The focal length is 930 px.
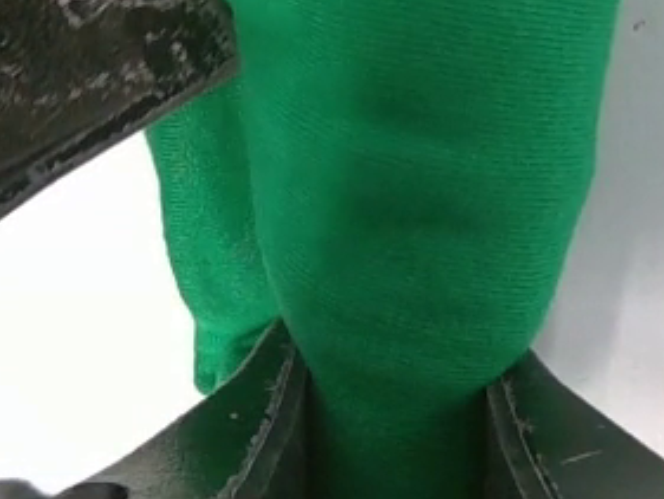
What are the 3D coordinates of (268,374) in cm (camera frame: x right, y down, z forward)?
(-0.7, 1.5, 11.1)

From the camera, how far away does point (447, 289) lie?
4.12 inches

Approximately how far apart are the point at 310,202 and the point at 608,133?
0.179 feet

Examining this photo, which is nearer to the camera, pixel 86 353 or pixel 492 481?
pixel 492 481

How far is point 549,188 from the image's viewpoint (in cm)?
10.4

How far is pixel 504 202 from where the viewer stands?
102 mm

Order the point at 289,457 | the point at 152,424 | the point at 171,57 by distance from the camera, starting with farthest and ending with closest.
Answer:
the point at 152,424
the point at 171,57
the point at 289,457

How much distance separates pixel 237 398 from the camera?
0.342ft

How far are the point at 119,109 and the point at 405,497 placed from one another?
0.196 ft

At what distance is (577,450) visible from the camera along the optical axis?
3.40 inches

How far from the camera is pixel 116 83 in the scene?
0.117 metres

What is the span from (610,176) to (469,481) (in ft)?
0.178

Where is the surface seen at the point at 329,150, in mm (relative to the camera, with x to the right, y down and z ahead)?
(0, -11, 106)

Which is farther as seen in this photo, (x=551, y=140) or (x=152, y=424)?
(x=152, y=424)

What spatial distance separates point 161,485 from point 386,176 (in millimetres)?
42

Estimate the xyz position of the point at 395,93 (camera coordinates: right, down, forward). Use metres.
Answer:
(0.007, -0.017, 0.100)

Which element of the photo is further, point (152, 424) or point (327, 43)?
point (152, 424)

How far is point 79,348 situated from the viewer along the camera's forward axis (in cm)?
21.2

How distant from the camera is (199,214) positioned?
0.141 m

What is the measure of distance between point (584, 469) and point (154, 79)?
70 millimetres

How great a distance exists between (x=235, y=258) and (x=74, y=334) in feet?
0.272

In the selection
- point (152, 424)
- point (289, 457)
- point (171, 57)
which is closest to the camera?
point (289, 457)

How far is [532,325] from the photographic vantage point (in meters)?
0.110
